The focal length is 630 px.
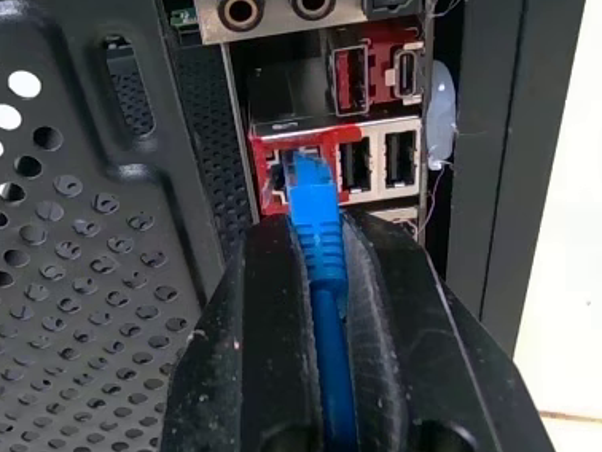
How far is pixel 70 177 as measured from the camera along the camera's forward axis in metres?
0.10

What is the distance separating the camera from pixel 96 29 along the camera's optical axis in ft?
0.28

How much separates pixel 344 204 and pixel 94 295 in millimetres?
50

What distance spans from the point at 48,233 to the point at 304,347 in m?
0.06

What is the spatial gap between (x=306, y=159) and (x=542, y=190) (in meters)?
0.05

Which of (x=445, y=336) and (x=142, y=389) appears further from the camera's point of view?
(x=142, y=389)

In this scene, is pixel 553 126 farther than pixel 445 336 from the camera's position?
Yes

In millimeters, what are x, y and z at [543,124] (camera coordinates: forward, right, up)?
(114, 43, 18)

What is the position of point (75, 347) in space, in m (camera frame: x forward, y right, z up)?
(0.128, -0.046, -0.025)

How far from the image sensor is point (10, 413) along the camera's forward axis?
14.2 cm

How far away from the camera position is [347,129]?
0.337ft

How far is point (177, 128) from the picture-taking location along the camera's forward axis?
0.10 metres

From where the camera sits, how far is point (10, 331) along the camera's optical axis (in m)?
0.12

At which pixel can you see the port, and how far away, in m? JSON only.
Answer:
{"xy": [284, 177], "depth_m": 0.108}

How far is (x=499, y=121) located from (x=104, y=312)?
83 mm

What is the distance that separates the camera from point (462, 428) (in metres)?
0.06

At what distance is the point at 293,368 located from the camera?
0.06 meters

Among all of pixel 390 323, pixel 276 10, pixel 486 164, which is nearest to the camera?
pixel 390 323
